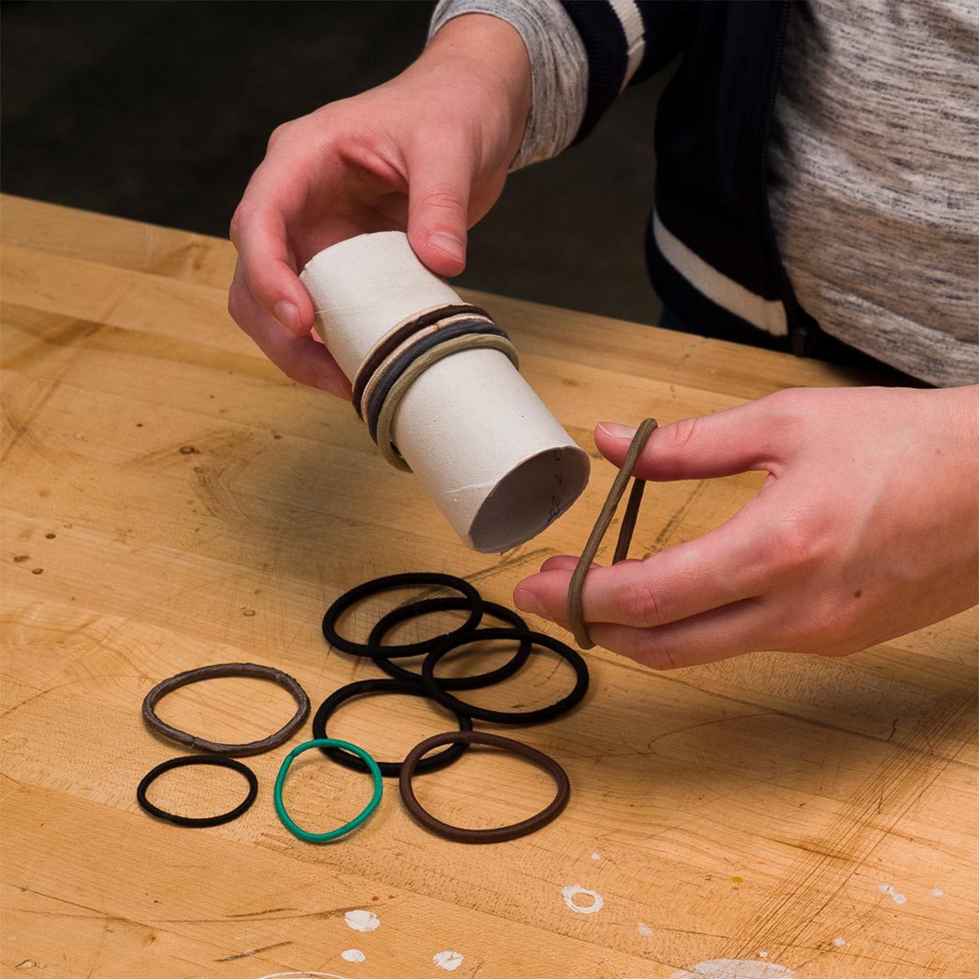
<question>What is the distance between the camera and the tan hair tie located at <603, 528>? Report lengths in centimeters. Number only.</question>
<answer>50.3</answer>
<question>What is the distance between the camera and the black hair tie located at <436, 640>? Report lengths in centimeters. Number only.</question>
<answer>56.7</answer>
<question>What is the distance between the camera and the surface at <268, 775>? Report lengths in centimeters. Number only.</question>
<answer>52.5</answer>
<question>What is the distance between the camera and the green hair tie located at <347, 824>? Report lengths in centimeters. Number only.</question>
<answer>50.4</answer>
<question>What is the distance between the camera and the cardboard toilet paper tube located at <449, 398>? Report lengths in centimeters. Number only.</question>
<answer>50.8</answer>
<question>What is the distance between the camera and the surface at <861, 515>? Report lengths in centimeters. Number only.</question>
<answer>48.1</answer>
